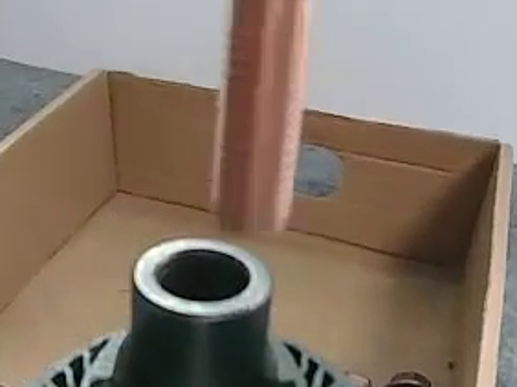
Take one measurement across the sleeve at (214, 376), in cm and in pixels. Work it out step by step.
Real size ≈ 2.3 cm
Endpoints: (112, 376), (277, 376)
Size in the image = 277 − 112 = 165 px
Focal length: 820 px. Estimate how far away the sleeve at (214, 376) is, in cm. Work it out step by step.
Distance from the camera = focal length × real size ÷ size in the image = 820 × 2.3 ÷ 165 = 11.4 cm
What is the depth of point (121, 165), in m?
0.391
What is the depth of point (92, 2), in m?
0.503
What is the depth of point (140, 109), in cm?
37.6
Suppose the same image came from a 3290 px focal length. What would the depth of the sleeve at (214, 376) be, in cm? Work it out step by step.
Distance from the camera = focal length × real size ÷ size in the image = 3290 × 2.3 ÷ 165 = 45.9 cm
